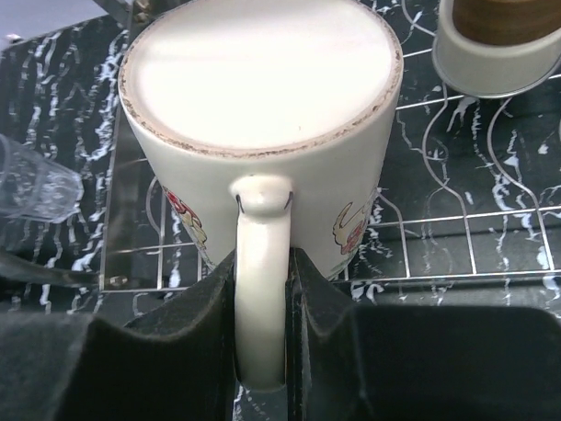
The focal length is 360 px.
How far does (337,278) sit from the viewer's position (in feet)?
0.936

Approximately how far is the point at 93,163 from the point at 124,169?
8.6 centimetres

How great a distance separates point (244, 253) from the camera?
0.358ft

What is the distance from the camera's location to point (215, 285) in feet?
0.321

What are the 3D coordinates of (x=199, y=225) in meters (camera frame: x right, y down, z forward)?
(-0.032, 0.006, 0.145)

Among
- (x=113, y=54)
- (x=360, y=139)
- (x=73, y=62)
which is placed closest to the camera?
(x=360, y=139)

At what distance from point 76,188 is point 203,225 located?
0.350 metres

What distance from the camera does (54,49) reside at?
0.520 metres

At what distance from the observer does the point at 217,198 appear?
12.2 cm

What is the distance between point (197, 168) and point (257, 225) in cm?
2.5

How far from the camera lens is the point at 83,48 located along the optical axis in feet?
1.623

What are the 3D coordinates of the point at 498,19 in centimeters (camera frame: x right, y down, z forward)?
(10.6, -9.3, 17.3)

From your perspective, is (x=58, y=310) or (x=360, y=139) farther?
(x=58, y=310)

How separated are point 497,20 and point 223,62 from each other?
5.57 inches

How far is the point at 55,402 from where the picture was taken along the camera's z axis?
0.093 ft

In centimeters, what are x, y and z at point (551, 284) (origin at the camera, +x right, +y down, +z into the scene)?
(17.7, 4.8, 23.1)

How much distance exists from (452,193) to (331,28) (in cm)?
18.5

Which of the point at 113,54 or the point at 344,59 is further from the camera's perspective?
the point at 113,54

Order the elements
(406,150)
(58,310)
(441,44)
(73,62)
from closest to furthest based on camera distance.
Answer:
(441,44), (406,150), (58,310), (73,62)

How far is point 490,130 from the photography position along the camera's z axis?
269mm

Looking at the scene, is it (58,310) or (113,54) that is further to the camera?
(113,54)

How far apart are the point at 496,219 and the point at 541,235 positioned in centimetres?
2.9

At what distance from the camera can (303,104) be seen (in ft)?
0.373
